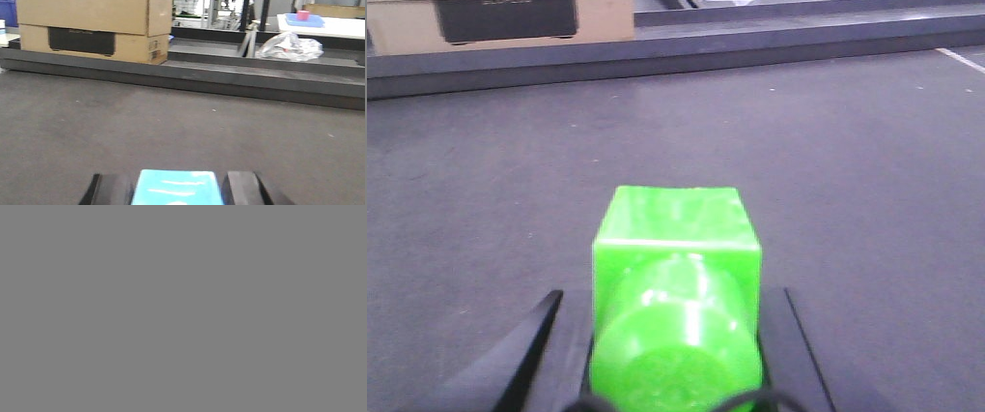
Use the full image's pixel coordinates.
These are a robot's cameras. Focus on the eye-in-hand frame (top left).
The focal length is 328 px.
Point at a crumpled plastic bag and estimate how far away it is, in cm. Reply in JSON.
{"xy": [286, 46], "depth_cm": 168.4}
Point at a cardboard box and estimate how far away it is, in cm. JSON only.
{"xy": [89, 22], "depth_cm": 105.9}
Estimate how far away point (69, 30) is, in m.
1.090
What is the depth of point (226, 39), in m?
1.891
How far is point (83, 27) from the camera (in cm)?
106.8
